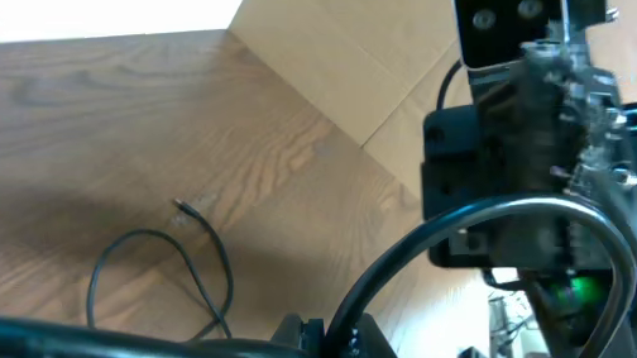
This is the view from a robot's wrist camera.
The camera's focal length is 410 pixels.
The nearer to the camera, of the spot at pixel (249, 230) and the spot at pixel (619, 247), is the spot at pixel (619, 247).
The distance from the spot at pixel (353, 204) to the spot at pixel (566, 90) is 66 centimeters.
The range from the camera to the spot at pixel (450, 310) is 70 centimeters.
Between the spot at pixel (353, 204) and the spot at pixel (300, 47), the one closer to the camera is the spot at pixel (353, 204).
